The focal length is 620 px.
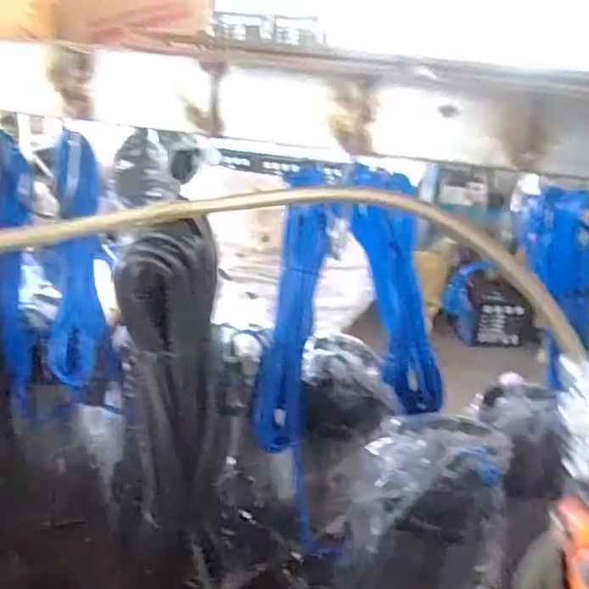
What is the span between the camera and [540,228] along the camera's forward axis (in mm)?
781

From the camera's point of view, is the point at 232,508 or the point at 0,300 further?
the point at 232,508

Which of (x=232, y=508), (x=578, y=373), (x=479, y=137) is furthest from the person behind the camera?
(x=232, y=508)

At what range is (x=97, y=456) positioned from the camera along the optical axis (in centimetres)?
101.6

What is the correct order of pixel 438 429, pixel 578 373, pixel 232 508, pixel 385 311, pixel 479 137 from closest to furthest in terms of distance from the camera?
1. pixel 578 373
2. pixel 479 137
3. pixel 438 429
4. pixel 385 311
5. pixel 232 508

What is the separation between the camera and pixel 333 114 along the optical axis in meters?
0.437

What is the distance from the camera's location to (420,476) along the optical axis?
0.677m

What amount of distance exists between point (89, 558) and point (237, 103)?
813mm

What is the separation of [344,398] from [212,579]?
0.360 meters

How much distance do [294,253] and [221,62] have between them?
413mm

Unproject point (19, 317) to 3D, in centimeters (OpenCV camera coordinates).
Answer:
(-39.7, 3.4, 90.3)

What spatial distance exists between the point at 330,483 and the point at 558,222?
0.458 meters

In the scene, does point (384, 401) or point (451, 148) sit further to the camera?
point (384, 401)

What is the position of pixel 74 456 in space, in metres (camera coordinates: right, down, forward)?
(-0.355, 0.261, 1.008)

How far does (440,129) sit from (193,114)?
0.586ft

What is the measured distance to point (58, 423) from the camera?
1.003 meters

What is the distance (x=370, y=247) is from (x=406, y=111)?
386mm

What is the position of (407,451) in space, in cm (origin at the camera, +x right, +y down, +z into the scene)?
(12.4, 17.2, 68.2)

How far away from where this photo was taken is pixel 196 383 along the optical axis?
0.471 m

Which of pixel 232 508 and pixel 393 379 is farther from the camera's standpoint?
pixel 232 508

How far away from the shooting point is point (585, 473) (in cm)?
26.9

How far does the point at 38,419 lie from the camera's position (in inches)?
39.01

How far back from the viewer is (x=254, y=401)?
884mm
